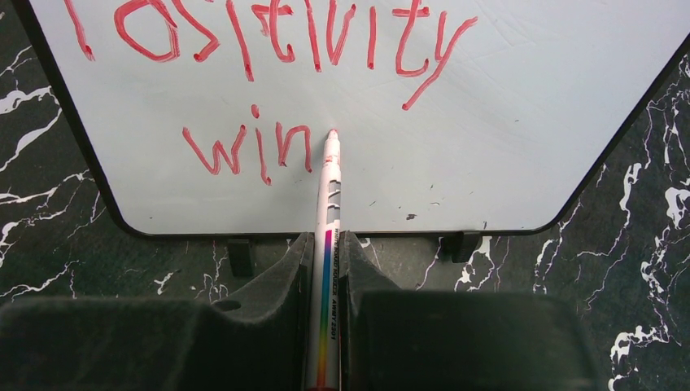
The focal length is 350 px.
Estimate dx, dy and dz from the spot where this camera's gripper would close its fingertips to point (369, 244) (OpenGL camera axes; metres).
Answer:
(0.026, -0.017, -0.120)

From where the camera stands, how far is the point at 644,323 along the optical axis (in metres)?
0.305

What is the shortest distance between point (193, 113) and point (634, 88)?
0.746 feet

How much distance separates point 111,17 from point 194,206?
0.102m

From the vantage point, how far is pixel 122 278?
233mm

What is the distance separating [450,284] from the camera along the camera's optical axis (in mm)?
277

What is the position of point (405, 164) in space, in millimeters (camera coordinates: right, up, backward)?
(35, 20, -204)

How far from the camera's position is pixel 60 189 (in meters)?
0.235

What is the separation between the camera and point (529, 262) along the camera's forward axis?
29.3cm

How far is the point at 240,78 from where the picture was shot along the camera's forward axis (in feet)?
0.520

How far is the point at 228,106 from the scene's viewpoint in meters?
0.167

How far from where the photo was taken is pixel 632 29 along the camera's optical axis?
0.536ft

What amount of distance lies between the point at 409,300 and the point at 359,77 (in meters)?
0.147

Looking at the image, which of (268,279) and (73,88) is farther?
(73,88)

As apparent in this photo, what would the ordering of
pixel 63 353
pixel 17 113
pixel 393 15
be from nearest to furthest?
pixel 63 353 < pixel 393 15 < pixel 17 113

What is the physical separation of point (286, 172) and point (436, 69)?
0.309 ft

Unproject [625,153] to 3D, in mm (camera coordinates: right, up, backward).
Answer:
(265, 43, -331)

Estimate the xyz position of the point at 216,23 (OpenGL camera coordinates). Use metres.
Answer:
(-0.053, 0.071, -0.142)

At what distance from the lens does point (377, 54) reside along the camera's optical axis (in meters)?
0.158

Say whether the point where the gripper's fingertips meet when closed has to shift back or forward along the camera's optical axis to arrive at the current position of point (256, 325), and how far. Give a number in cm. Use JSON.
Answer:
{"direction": "back", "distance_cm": 10.1}

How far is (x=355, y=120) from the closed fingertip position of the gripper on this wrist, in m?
0.067

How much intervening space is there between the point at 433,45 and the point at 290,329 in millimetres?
137

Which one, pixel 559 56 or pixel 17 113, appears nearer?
pixel 559 56

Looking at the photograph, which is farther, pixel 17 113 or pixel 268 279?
pixel 17 113

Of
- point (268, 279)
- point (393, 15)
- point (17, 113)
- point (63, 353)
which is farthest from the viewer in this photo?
point (17, 113)

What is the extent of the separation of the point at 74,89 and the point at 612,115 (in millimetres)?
272

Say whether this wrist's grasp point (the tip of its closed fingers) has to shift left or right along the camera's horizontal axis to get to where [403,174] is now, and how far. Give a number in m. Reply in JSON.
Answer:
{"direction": "right", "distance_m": 0.042}
